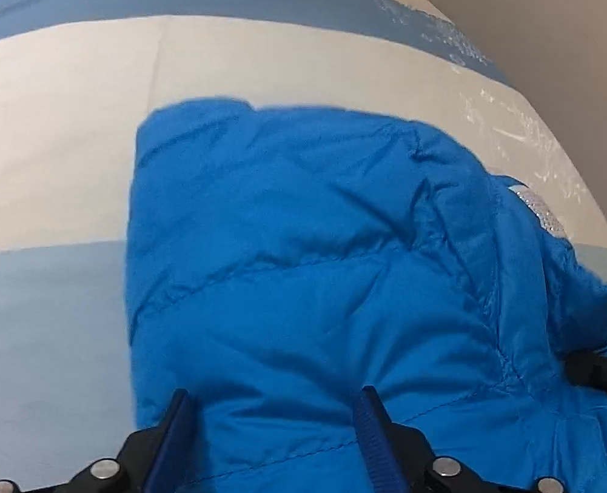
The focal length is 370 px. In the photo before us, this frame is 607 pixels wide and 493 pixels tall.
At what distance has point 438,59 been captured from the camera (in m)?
0.519

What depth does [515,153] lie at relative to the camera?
42.5 cm

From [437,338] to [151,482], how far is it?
0.106 metres

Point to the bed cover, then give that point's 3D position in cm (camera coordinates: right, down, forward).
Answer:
(0, 130), at (-25.4, -11.4, 23.0)

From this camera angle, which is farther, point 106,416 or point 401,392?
point 106,416

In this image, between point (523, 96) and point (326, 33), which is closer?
point (326, 33)

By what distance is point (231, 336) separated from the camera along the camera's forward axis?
0.372 feet

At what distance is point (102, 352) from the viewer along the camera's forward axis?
6.74 inches

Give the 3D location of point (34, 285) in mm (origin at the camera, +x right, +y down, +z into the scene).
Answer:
(-159, 18, 178)

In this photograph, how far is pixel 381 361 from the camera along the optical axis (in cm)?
12.0

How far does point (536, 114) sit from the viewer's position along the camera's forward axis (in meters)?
0.562

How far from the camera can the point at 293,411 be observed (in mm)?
105

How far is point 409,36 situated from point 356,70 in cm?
23.9

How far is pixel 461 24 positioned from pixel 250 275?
3.015 ft

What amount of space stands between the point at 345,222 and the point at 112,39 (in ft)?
1.216

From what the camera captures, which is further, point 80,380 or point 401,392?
point 80,380

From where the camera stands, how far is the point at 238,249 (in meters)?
0.129

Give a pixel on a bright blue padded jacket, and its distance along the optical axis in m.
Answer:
(304, 251), 0.133 m

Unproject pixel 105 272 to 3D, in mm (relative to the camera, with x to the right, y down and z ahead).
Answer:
(-115, 12, 195)
